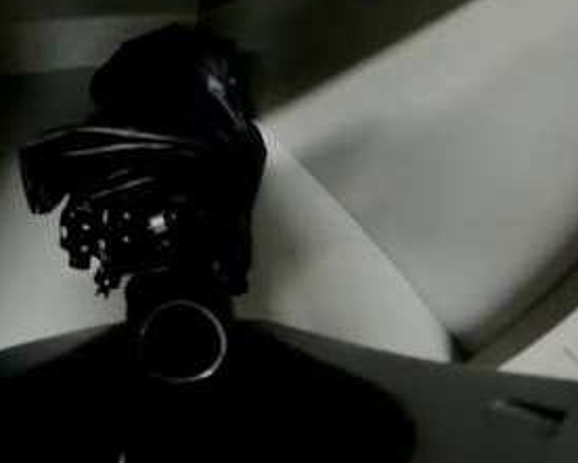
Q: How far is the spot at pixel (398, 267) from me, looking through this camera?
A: 20.1 centimetres
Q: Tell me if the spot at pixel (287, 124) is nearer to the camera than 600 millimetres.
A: yep
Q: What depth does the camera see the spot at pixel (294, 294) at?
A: 16.1 centimetres
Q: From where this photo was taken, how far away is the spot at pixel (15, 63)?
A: 22.0 centimetres
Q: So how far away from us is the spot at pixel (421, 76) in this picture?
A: 16.2 centimetres
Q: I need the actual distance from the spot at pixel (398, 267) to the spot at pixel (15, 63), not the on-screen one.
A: 40.3 centimetres
